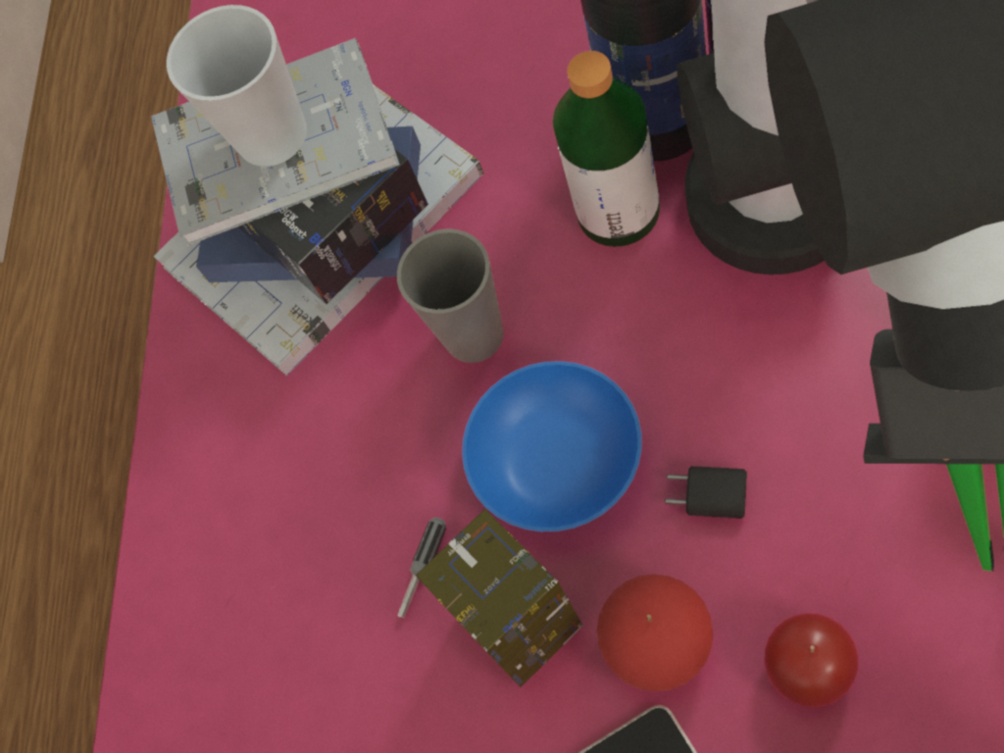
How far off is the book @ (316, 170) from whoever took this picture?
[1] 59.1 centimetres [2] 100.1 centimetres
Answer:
2
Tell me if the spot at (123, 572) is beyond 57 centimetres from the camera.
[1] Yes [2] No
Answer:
1
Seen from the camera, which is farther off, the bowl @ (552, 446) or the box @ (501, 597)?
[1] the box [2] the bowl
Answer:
2
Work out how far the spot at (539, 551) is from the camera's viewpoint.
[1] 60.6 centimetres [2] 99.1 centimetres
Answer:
2
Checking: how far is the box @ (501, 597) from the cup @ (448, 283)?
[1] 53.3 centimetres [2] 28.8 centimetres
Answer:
2
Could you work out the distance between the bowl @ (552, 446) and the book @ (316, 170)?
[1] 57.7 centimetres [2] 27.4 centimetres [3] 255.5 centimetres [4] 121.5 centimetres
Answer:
2
